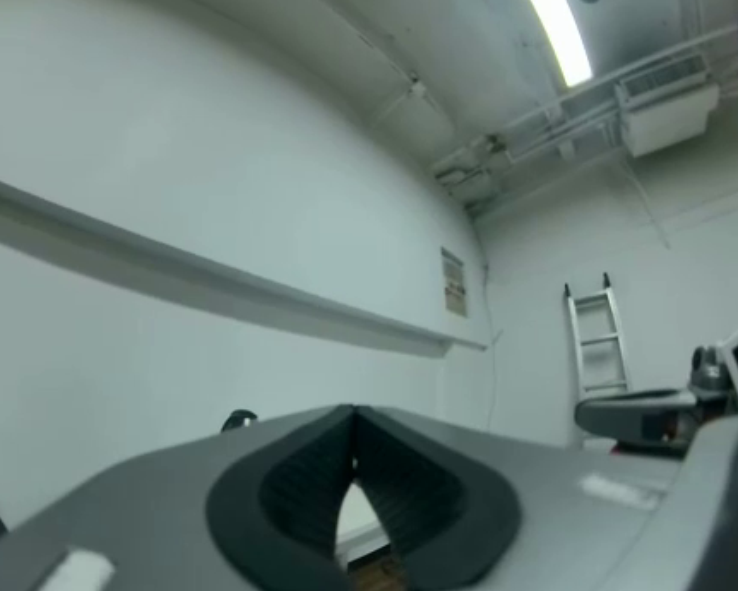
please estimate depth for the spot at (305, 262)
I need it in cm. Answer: approximately 86.7 cm
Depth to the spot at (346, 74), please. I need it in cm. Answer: approximately 117.8 cm
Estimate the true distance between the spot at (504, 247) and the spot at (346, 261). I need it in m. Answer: approximately 1.691 m
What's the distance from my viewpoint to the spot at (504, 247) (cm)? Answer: approximately 209.9 cm
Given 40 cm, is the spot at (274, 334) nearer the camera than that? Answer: no
